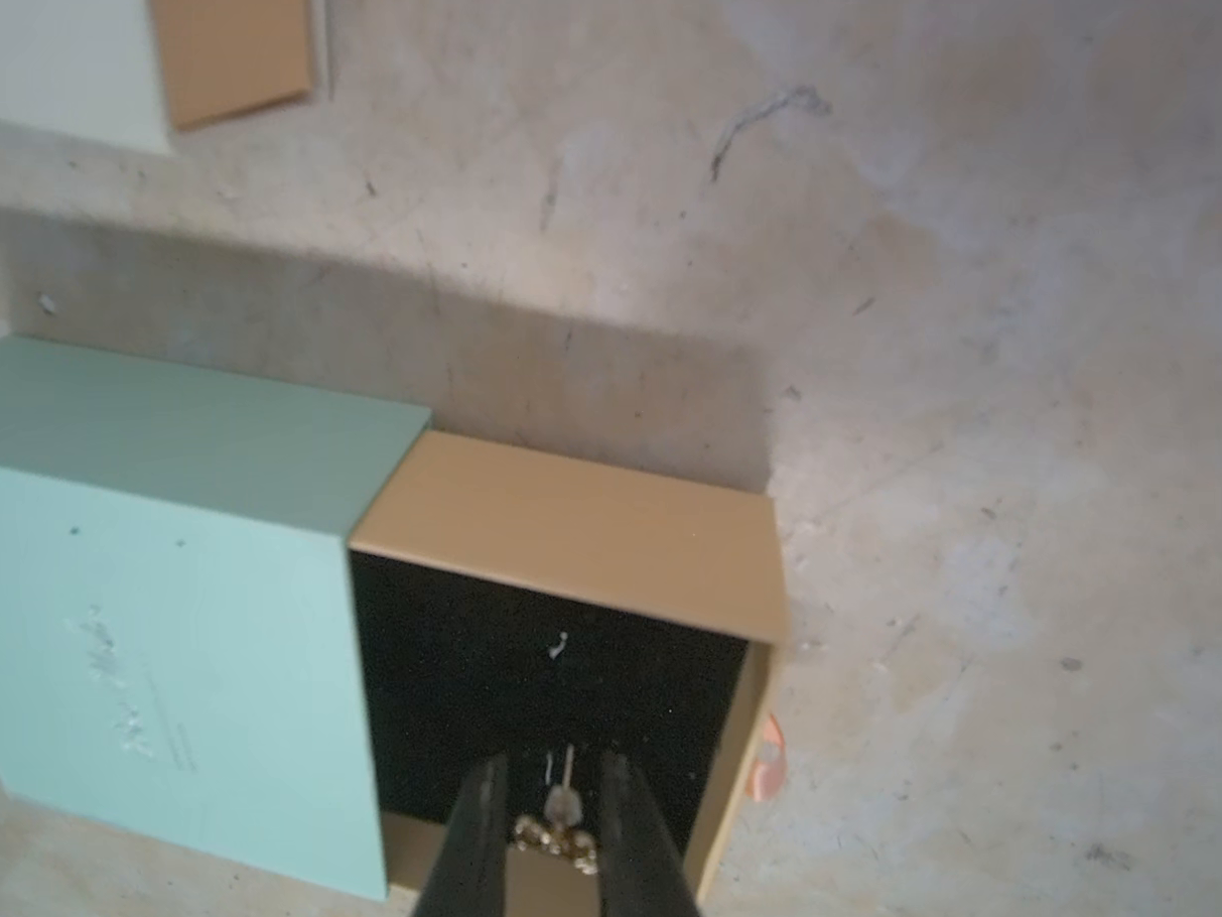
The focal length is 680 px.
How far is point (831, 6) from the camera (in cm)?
8.9
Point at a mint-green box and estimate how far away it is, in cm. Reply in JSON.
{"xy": [110, 512], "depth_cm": 10.8}
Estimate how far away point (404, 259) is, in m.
0.12
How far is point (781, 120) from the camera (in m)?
0.10
